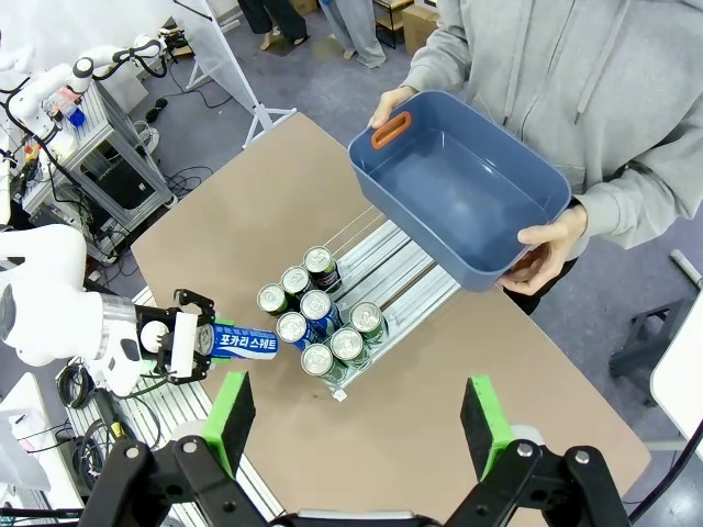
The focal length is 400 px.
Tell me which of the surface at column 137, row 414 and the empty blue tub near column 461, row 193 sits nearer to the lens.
The empty blue tub near column 461, row 193
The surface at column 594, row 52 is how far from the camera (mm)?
363 mm
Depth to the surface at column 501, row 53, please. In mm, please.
495 mm
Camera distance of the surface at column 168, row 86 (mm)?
2630 mm
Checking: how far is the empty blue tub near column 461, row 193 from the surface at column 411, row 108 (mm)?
162 mm
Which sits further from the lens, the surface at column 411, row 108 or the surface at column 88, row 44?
The surface at column 88, row 44
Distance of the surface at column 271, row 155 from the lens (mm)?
977 mm
